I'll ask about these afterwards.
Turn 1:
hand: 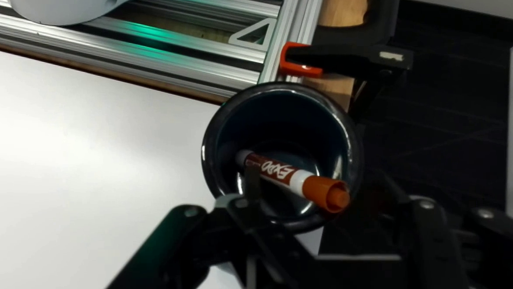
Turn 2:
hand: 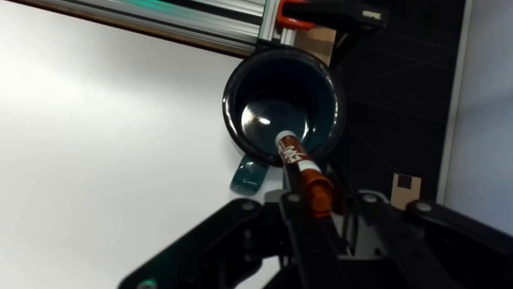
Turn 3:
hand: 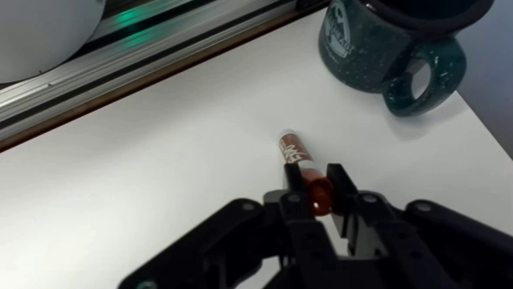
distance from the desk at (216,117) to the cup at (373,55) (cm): 13
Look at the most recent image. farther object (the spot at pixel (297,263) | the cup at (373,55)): cup at (373,55)
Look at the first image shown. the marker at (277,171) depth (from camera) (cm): 22
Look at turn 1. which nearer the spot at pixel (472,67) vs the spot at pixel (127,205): spot at pixel (127,205)
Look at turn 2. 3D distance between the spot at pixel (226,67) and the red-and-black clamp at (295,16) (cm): 9
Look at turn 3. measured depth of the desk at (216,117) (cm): 27
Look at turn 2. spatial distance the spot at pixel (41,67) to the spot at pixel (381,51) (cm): 114
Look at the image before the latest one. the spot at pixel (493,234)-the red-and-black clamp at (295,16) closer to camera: spot at pixel (493,234)
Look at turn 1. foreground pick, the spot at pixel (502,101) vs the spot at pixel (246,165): spot at pixel (246,165)
